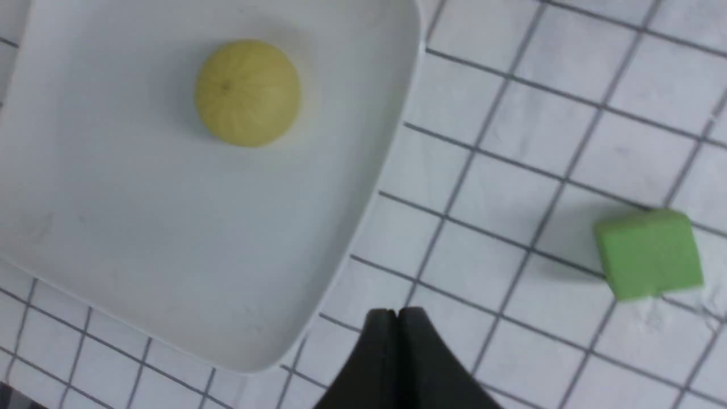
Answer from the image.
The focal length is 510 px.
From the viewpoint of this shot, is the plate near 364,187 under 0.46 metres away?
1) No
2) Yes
2) Yes
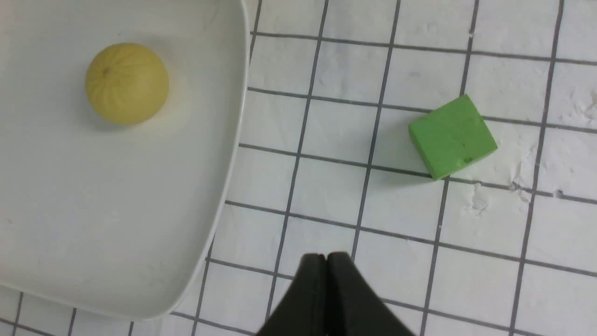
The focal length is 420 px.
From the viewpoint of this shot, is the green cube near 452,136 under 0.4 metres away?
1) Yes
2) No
1) Yes
